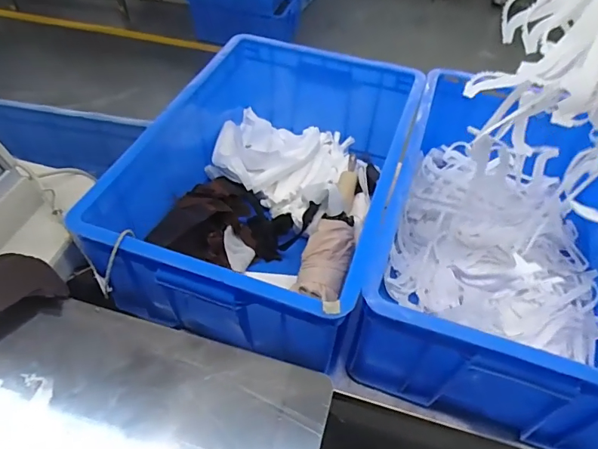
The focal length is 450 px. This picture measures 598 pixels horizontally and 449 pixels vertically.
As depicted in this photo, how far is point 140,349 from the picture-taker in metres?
0.359

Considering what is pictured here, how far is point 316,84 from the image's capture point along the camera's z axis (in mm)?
850

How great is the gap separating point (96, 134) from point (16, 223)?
814 mm

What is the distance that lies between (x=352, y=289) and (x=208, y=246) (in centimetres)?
31.3

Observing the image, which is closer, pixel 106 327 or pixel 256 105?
pixel 106 327

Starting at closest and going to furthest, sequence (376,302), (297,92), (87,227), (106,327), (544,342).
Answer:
(106,327)
(376,302)
(87,227)
(544,342)
(297,92)

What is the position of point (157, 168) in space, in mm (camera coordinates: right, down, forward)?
(-215, -85, 679)

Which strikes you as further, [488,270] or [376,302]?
[488,270]

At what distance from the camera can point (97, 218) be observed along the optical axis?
56.0cm

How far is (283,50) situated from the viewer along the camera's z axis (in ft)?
2.668

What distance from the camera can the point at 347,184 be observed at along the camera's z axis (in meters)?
0.770

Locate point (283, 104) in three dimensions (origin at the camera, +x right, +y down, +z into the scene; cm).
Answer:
(-3.1, -24.2, 90.6)

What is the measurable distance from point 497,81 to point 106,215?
0.499 metres

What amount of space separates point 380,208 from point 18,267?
0.393 metres

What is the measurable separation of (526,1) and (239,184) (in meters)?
0.470

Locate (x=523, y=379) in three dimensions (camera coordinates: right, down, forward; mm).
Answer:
(233, 161, 473)

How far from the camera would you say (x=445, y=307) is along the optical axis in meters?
0.691

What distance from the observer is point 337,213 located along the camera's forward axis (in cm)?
72.7

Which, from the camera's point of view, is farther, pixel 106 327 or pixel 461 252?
pixel 461 252

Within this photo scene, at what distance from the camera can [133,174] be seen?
0.619m

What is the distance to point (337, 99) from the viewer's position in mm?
862

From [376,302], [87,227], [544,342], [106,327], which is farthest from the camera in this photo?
[544,342]
